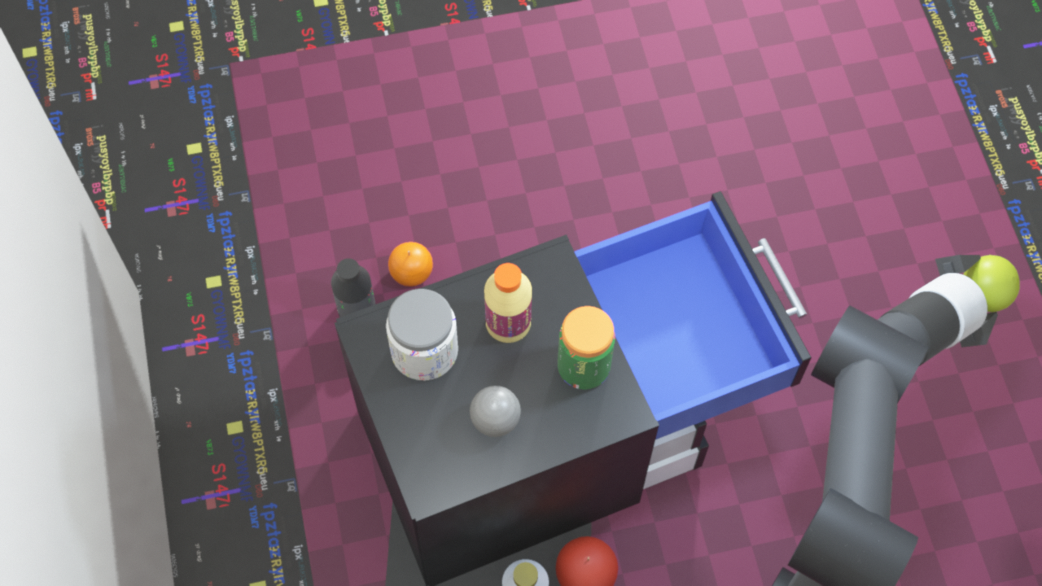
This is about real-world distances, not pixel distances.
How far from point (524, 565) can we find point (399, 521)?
219 mm

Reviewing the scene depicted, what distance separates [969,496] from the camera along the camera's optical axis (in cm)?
194.4

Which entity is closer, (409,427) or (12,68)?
(409,427)

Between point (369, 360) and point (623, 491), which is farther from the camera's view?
point (623, 491)

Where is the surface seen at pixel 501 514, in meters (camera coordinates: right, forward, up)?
(-0.023, 1.735, -0.260)

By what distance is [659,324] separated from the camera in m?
1.83

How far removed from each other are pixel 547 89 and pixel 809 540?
3.151ft

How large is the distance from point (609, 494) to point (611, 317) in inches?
8.66

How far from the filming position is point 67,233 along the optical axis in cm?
225.3

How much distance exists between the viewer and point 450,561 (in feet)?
5.97

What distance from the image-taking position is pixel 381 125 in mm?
2188

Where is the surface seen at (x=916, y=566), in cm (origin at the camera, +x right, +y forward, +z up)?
(50.7, 190.2, -35.2)

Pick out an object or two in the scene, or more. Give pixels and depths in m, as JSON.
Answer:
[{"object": "bottle", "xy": [352, 287], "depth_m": 1.955}, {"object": "jar", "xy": [585, 347], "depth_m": 1.606}]

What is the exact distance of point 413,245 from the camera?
204.2 cm

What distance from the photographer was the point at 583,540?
1852 mm

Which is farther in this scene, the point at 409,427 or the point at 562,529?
the point at 562,529

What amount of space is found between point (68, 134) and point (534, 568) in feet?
5.42

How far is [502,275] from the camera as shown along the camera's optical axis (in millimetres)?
1625
